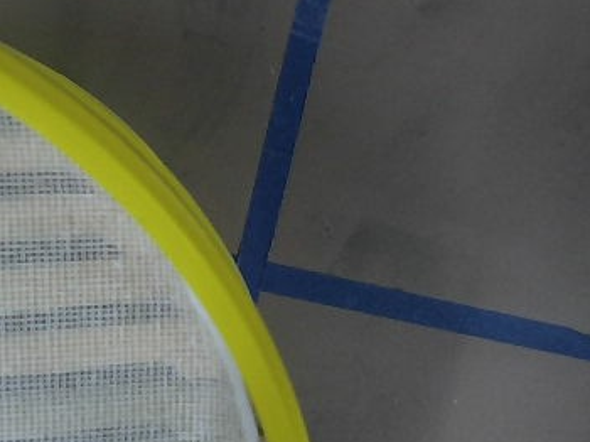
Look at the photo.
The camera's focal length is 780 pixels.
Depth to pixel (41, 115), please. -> Around 12.4 centimeters
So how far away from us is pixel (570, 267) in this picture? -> Around 27.3 centimeters
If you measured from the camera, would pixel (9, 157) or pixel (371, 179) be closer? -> Pixel (9, 157)
